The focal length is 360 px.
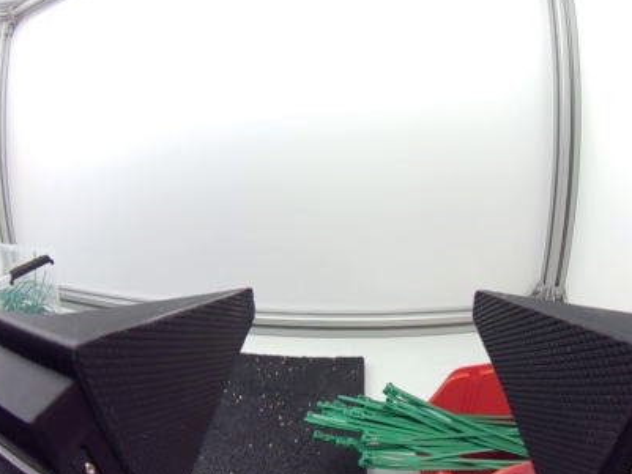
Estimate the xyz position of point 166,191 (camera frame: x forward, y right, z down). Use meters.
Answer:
(0.653, -0.294, -0.083)

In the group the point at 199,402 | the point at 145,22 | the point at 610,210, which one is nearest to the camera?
the point at 199,402

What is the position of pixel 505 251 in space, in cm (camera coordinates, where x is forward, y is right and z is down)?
(60.0, 34.9, 3.2)

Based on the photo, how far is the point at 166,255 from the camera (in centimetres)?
69.1

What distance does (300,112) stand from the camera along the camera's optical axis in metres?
0.584

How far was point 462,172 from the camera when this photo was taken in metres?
0.577

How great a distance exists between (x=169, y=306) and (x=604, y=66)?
24.23 inches

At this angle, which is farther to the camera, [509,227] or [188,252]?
[188,252]

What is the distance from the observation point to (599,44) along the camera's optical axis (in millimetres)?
364

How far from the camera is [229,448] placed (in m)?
0.367

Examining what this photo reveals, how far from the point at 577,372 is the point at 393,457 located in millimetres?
276

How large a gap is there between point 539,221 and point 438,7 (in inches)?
17.20

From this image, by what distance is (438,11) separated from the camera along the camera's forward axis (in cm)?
49.9

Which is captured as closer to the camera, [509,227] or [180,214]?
[509,227]

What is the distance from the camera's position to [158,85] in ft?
1.959

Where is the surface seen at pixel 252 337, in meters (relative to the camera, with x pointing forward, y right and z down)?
(0.645, -0.120, 0.188)

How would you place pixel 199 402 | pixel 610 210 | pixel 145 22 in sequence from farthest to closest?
pixel 145 22, pixel 610 210, pixel 199 402

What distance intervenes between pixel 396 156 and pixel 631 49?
42.6 centimetres

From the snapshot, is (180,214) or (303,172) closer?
(303,172)

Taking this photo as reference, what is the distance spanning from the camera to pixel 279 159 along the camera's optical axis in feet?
2.006

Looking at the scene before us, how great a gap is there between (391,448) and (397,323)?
1.134 ft

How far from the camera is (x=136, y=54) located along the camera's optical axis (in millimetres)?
584

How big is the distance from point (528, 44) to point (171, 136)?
0.685 m
